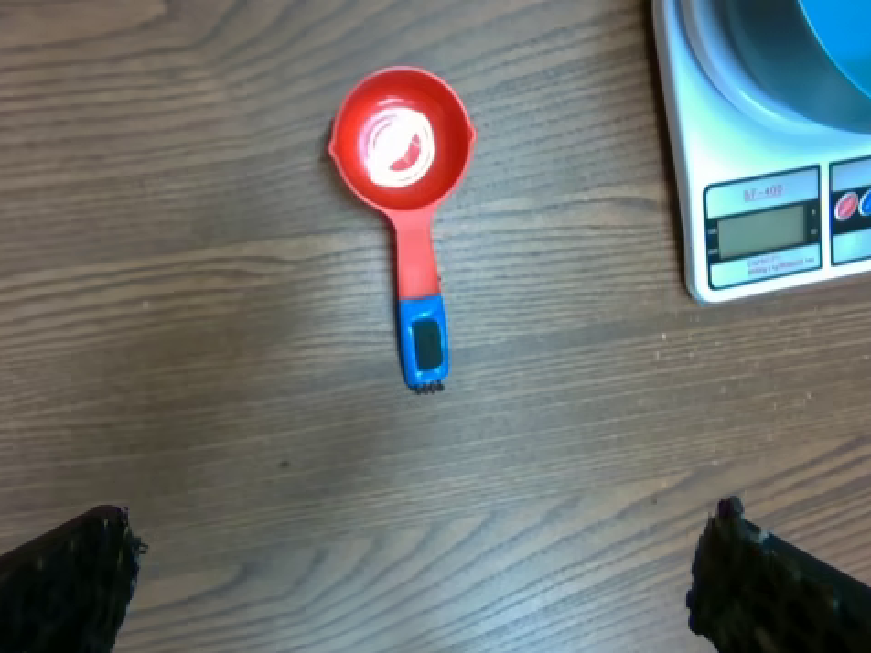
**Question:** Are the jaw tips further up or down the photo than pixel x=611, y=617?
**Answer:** Up

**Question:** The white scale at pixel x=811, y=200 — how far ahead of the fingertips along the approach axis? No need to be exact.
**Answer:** 0.24m

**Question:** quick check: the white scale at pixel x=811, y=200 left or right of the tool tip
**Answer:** Right

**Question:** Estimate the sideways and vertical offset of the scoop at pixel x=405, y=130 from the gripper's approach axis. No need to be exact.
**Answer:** 0.01m left, 0.03m up

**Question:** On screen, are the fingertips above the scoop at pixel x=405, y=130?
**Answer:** No

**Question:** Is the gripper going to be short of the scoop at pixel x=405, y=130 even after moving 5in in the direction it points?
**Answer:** Yes

